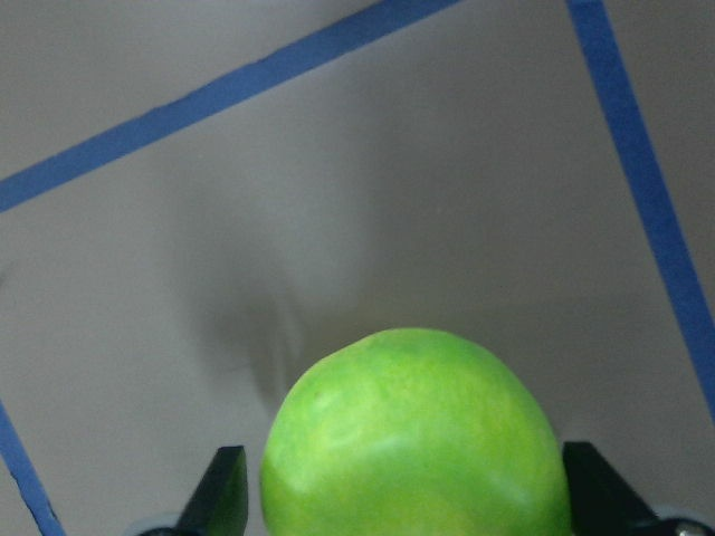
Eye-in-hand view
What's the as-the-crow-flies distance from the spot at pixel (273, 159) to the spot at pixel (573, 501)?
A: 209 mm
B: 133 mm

B: 133 mm

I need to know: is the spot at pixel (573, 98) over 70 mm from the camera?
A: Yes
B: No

A: Yes

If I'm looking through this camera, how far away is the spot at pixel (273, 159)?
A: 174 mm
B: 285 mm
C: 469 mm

A: 174 mm

